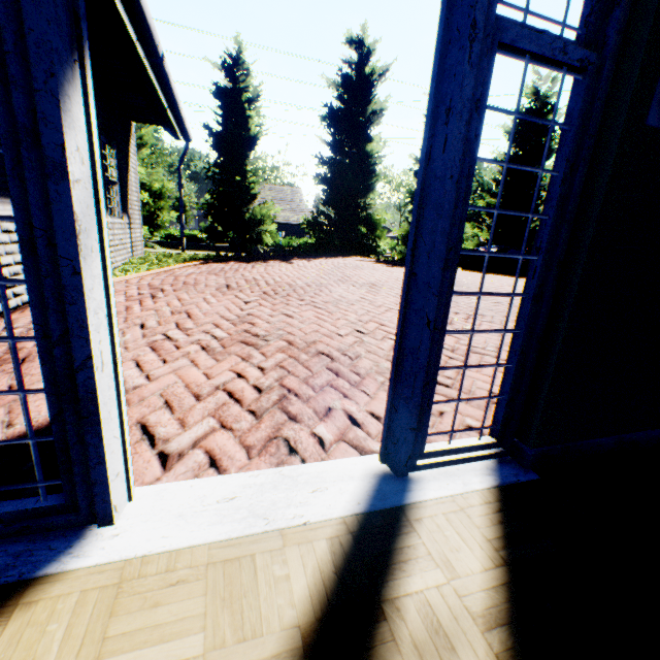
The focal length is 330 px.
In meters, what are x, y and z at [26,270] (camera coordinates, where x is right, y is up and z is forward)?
(-0.86, 0.17, 0.93)

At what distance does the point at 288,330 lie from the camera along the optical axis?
12.7ft

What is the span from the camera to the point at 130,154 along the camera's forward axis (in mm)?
8414

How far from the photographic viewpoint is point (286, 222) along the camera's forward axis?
3625 cm

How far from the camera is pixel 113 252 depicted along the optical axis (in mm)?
7043

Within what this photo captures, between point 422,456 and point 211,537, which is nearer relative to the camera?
point 211,537

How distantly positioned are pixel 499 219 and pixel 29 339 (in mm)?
22831

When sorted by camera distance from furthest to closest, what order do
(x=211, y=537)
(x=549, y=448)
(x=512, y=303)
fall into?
1. (x=512, y=303)
2. (x=549, y=448)
3. (x=211, y=537)

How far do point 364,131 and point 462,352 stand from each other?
15.9m

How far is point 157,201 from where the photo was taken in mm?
14539

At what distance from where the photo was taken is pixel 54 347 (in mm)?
983

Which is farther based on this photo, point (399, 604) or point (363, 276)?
point (363, 276)

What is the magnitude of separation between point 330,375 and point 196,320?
6.85 feet

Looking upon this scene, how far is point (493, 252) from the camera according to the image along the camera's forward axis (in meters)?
14.1

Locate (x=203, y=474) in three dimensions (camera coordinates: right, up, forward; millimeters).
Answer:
(-620, -711, 1619)

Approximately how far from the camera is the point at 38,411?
79.0 inches

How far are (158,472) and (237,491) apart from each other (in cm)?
51

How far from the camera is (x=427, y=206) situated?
1263 mm

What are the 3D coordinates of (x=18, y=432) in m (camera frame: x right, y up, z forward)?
(-1.72, -0.56, 1.81)

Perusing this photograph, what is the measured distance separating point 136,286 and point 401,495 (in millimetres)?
5721

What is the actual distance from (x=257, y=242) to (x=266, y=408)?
50.4ft

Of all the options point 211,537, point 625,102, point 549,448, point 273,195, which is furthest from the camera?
point 273,195
